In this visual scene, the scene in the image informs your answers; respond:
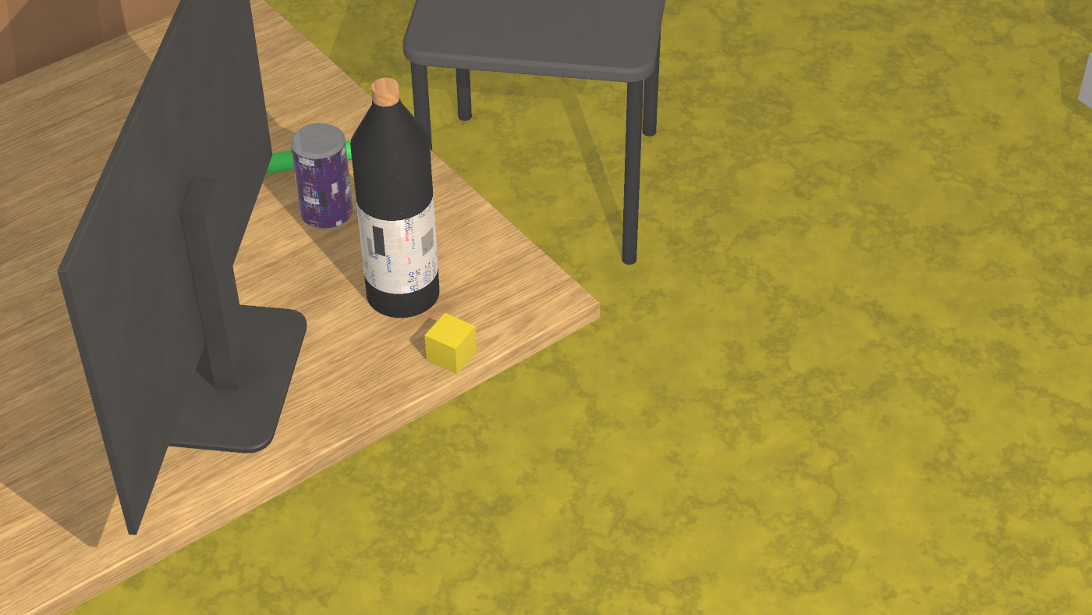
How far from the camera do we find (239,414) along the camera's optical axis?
2.036 meters

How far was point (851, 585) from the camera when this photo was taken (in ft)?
9.519

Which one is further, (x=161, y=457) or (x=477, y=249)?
(x=477, y=249)

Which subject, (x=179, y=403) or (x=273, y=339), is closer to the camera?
(x=179, y=403)

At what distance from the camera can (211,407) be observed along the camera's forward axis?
6.710 ft

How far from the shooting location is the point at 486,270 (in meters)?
2.213

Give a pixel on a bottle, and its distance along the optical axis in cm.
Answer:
(395, 206), 203.2 cm

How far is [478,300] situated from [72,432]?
493 mm

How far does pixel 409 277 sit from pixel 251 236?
259 millimetres

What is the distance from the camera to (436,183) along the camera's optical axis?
232.7 centimetres

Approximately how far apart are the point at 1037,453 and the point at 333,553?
3.926 ft

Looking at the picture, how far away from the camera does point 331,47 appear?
12.836 ft

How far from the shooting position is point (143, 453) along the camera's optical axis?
5.981 ft

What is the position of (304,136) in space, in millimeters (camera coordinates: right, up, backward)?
(-292, 207, -2205)

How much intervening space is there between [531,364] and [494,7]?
63.6cm

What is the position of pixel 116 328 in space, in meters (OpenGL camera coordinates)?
(-0.403, -0.019, -1.710)

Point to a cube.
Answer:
[451,343]

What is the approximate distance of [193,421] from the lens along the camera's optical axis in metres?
2.030

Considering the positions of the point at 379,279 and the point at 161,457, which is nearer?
the point at 161,457
